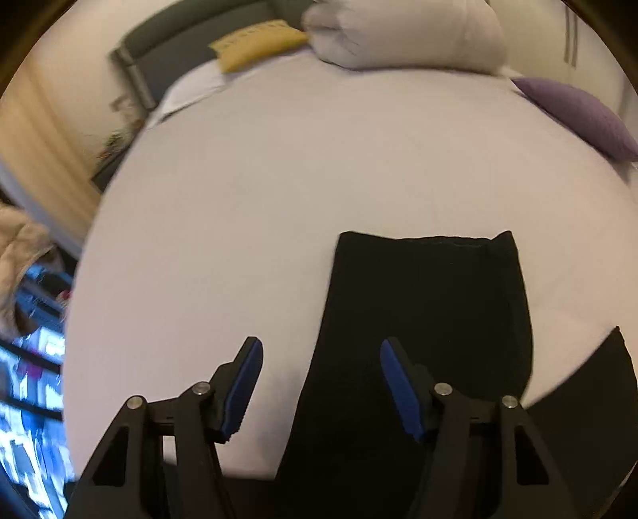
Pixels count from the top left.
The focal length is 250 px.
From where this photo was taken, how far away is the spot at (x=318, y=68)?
59.0 centimeters
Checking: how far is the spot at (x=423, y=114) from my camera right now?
34.1 centimeters
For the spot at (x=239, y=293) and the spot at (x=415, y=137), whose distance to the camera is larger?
the spot at (x=415, y=137)
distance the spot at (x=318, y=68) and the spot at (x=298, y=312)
79.3 centimeters
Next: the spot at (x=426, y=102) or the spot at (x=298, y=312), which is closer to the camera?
the spot at (x=298, y=312)
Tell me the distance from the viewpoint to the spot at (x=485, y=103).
36.2 centimeters
